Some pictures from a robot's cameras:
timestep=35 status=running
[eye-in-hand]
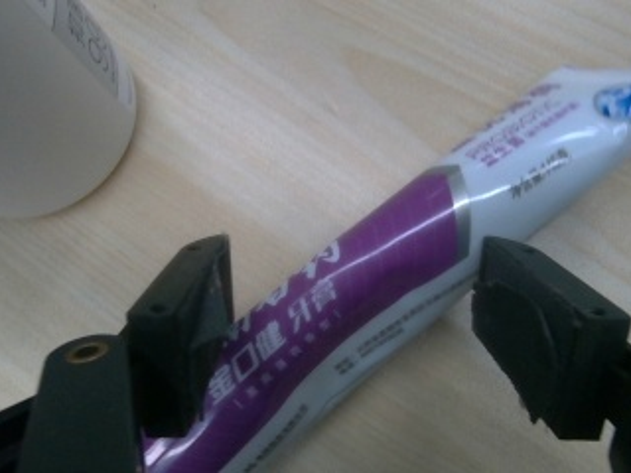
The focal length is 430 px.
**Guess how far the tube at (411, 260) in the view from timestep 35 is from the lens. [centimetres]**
Around 10.1 cm.

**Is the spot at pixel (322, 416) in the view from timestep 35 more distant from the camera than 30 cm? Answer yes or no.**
No.

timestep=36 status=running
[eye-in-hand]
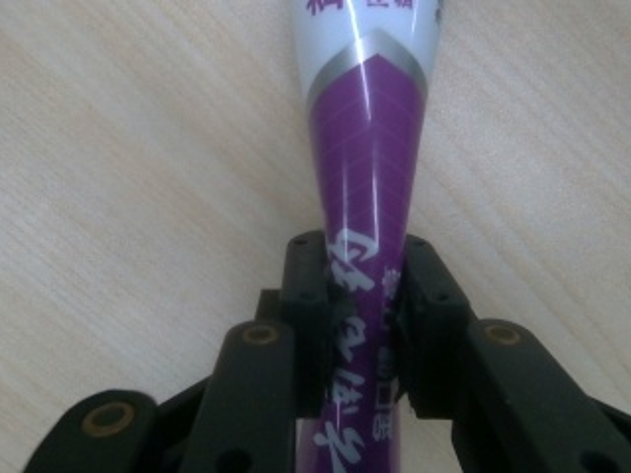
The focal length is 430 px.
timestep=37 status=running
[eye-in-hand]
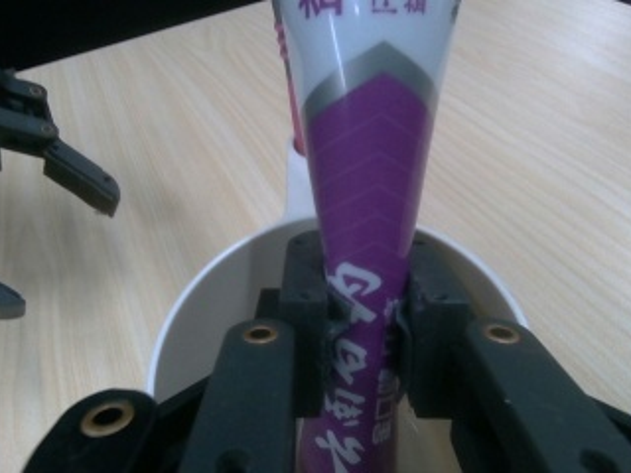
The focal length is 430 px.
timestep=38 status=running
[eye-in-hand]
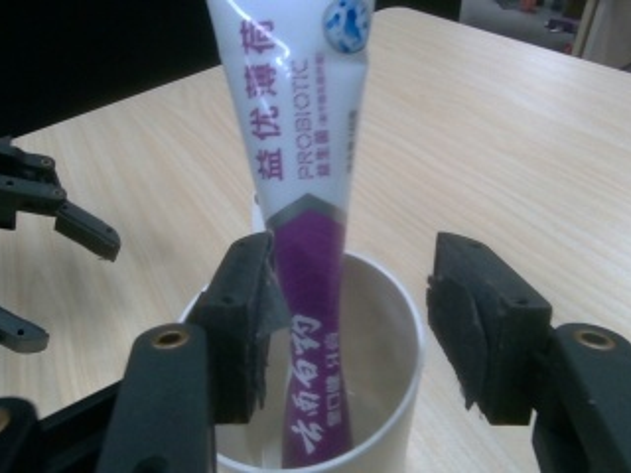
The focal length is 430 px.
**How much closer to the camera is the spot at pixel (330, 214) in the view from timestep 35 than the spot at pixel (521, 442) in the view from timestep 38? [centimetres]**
5.4 cm.

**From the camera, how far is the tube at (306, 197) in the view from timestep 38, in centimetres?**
Around 11.2 cm.

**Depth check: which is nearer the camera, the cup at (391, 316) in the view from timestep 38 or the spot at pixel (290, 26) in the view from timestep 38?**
The spot at pixel (290, 26) in the view from timestep 38.

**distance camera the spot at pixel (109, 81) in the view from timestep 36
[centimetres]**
Around 11.1 cm.

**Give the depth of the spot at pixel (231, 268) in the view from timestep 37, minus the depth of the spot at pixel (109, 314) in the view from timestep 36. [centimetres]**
-3.9 cm.

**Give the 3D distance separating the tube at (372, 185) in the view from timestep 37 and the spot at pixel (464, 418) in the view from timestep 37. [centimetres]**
Around 4.2 cm.

